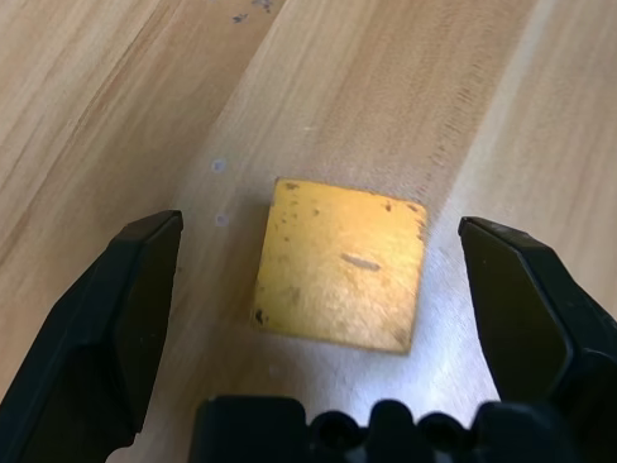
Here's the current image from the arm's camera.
### How far is the yellow block @ <342, 265> from where the picture was taken? Report lengths in centimetres.
12.1

### what is distance of point <602, 67> to the camera
Report lengths in centimetres.
17.7

### Guess how far point <340, 419> is from the lens. Report lengths in centimetres.
6.9

### Please tell me the depth of point <311, 52> as seen from the camera. Report lengths in centimetres.
16.9

